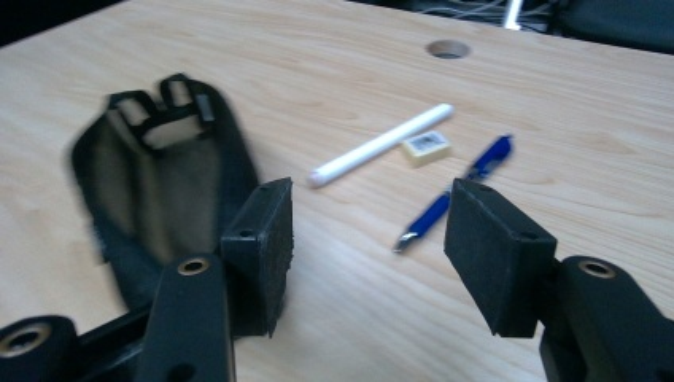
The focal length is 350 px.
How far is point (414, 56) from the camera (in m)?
0.39
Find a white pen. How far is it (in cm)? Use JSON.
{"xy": [367, 150], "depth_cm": 27.3}
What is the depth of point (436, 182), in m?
0.26
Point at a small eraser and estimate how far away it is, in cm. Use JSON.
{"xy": [426, 147], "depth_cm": 26.8}
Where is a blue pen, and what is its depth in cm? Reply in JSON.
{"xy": [495, 155], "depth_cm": 26.2}
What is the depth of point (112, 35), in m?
0.49
